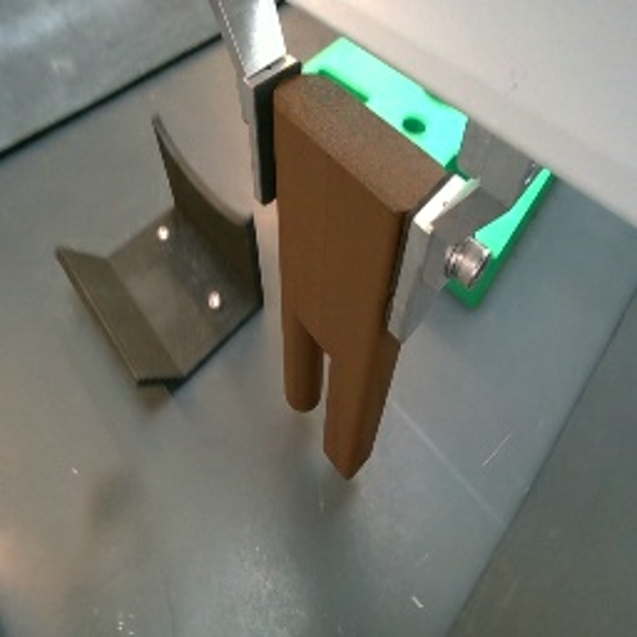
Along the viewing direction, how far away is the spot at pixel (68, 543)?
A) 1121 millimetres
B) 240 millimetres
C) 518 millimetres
B
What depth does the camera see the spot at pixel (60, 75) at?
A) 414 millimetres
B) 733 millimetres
A
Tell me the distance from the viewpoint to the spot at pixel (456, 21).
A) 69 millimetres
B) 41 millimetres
A
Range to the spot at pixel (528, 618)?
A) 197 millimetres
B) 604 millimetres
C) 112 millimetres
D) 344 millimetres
A
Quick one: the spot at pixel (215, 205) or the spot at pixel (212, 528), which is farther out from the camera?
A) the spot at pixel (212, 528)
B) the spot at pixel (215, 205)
B
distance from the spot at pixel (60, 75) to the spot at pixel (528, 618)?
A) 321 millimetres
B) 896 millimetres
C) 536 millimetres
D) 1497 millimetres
C
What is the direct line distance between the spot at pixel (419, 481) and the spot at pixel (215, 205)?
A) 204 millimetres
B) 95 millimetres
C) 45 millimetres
A
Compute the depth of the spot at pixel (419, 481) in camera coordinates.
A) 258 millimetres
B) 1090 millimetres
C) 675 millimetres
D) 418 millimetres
A
